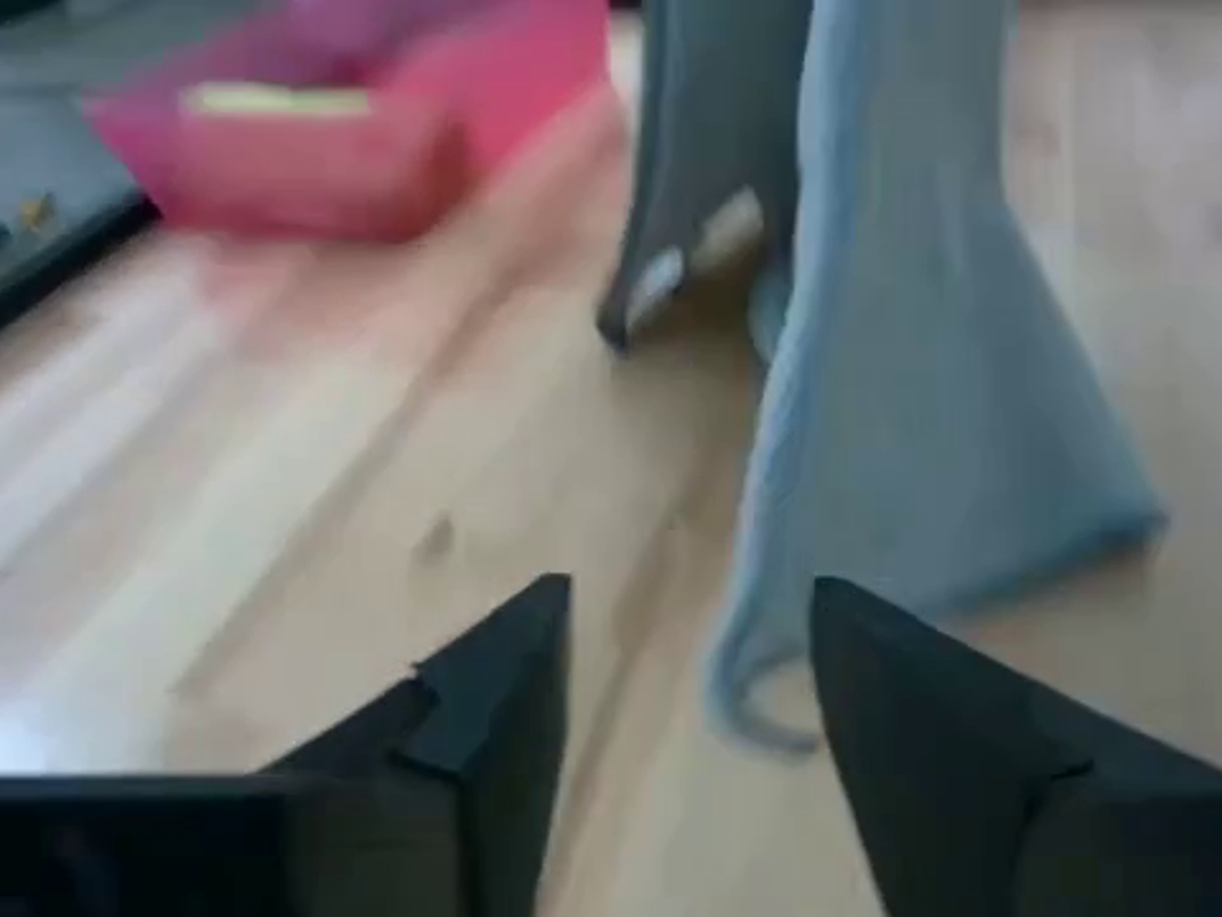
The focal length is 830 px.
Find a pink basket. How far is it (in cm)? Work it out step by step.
Location: (472, 67)
Edge pixels: (90, 119), (548, 119)
Size in the image = 548 - 90 = 458 px
True size: about 23.0 cm
Depth = focal length * true size / size in the image = 830 * 23.0 / 458 = 41.7 cm
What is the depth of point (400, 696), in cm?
7.1
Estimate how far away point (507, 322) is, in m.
0.336
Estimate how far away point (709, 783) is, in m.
0.186
